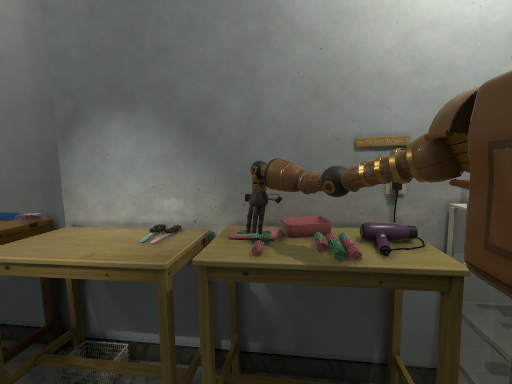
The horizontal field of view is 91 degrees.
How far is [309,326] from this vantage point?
1249 millimetres

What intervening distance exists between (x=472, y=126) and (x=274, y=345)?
126.9 centimetres

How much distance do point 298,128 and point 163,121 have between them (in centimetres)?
65.4

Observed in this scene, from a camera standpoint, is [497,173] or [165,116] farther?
[165,116]

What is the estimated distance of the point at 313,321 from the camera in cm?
124.3

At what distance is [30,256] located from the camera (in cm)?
91.4

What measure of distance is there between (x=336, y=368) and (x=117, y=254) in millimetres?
1144

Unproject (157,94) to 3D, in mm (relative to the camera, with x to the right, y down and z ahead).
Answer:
(-478, -473, 1232)

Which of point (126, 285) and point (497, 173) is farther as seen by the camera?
point (126, 285)

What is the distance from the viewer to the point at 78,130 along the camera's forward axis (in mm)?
1314

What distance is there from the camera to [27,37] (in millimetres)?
1353

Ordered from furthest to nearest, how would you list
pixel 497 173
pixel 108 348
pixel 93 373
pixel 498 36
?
1. pixel 108 348
2. pixel 93 373
3. pixel 498 36
4. pixel 497 173

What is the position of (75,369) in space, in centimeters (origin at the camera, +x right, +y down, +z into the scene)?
(-86.8, 85.3, 122.1)

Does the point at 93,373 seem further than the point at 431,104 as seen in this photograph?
Yes

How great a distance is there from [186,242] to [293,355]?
31.94 inches

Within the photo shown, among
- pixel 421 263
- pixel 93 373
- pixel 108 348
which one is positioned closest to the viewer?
pixel 421 263

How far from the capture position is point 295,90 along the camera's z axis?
113.7cm

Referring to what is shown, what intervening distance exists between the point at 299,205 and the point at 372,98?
562mm

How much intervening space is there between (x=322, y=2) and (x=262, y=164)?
0.75 metres

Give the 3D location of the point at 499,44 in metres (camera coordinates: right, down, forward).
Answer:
(0.965, -0.584, 1.007)

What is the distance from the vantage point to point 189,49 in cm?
118.6

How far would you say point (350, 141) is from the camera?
1127 mm

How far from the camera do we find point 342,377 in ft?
4.08
